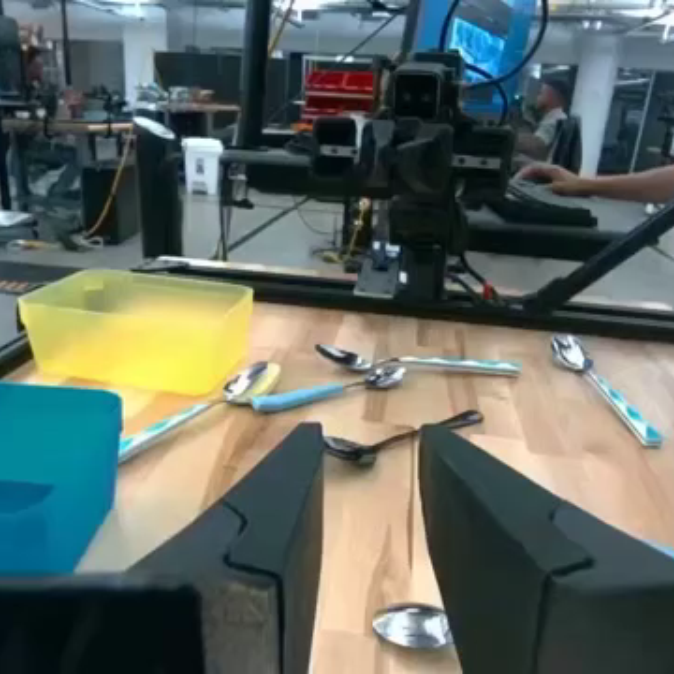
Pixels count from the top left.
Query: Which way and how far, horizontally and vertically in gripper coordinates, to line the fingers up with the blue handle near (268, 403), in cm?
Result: left: 5.2 cm, then down: 16.0 cm
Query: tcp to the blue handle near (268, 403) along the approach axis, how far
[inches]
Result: roughly 13.8 in
